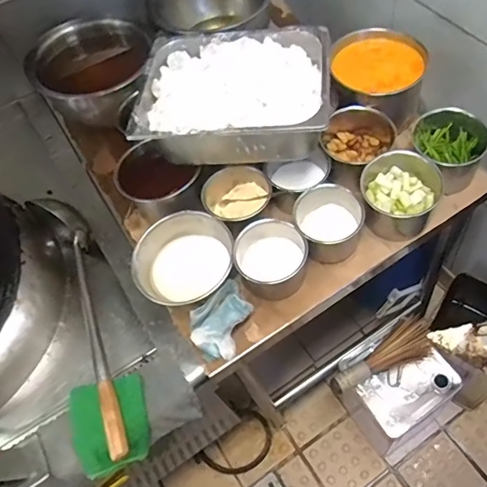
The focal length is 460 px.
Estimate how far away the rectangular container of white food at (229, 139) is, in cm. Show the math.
Endpoints: (129, 123), (334, 109)
Actual size ≈ 35.8 cm
Size in the image = √((334 − 129)² + (123 − 109)²) = 205 px
Depth = focal length × actual size / size in the image = 460 × 35.8 / 205 = 80.3 cm
